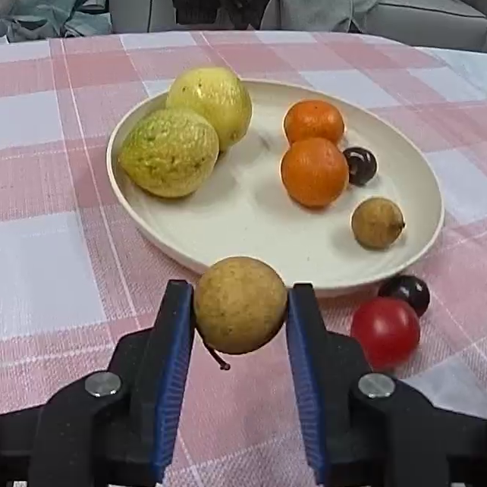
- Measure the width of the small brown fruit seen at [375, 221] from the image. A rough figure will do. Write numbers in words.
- Three centimetres
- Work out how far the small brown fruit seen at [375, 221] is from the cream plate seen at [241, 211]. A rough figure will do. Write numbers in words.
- Eight centimetres
